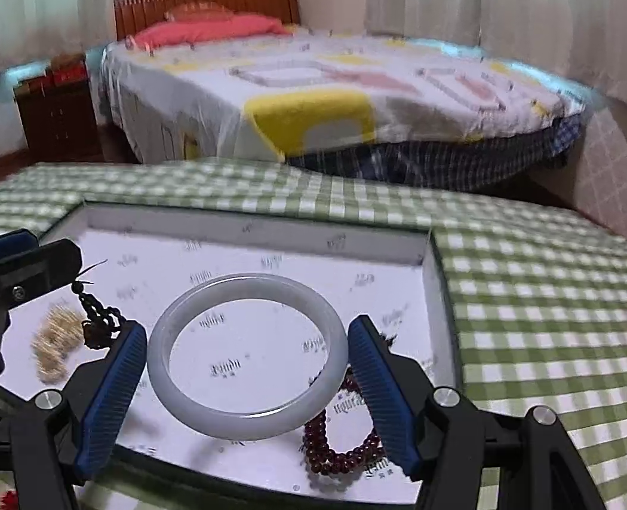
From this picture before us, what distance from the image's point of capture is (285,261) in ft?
0.993

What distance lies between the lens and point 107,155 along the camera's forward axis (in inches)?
71.13

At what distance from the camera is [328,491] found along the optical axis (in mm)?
156

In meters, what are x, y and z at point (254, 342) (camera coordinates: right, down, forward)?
(-0.037, 0.057, 0.234)

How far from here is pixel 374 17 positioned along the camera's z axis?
180.6 centimetres

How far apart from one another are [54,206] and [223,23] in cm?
193.2

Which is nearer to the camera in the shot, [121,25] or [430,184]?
[430,184]

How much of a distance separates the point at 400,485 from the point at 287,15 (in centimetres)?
299.2

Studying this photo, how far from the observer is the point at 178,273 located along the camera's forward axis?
0.283 meters

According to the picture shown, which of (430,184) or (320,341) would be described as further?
(430,184)

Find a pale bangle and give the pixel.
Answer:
[248,413]

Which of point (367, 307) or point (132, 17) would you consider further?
point (132, 17)

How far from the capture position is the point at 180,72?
70.1 centimetres

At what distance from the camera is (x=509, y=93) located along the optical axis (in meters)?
0.954

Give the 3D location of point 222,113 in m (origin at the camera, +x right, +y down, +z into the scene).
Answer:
(-0.132, -0.212, 0.508)

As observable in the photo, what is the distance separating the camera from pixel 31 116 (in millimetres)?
1481

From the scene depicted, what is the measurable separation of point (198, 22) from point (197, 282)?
6.831ft

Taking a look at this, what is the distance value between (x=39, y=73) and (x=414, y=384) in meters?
2.571
